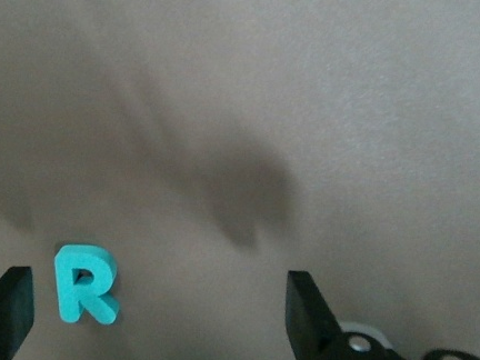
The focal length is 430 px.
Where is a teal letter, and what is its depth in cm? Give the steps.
Location: (81, 291)
Edge pixels: (84, 246), (88, 310)
Apparent size = sqrt((88 - 84)**2 + (310 - 246)**2) = 64 px
Real size ~ 2.8 cm
Distance from the camera = focal length * real size / apparent size = 430 * 2.8 / 64 = 18.8 cm
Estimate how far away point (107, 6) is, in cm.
16.4
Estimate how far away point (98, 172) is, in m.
0.178
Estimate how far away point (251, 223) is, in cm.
17.7
